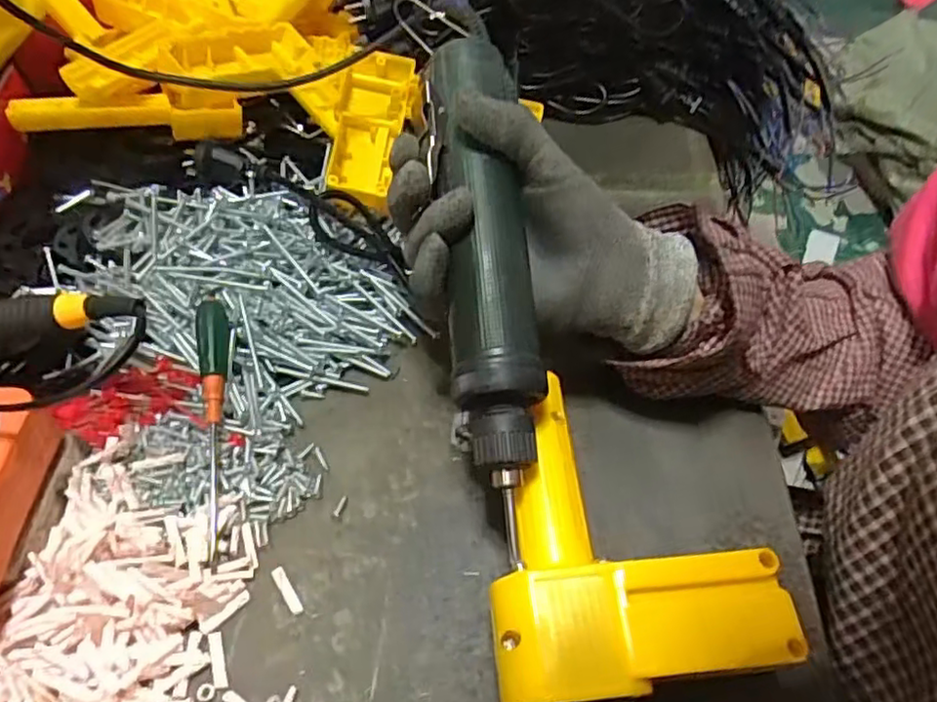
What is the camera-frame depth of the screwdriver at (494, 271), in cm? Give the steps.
Edges: (464, 36), (518, 570)
Actual span across the view ~ 24.8 cm
Apparent span = sqrt((518 - 464)**2 + (570 - 36)**2) = 537 px
Focal length ~ 640 px
Distance = focal length * actual span / apparent span = 640 * 24.8 / 537 = 29.6 cm
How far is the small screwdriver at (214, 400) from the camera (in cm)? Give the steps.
Edges: (212, 297), (212, 564)
Actual span across the view ~ 14.3 cm
Apparent span = 564 - 297 = 267 px
Distance = focal length * actual span / apparent span = 640 * 14.3 / 267 = 34.3 cm
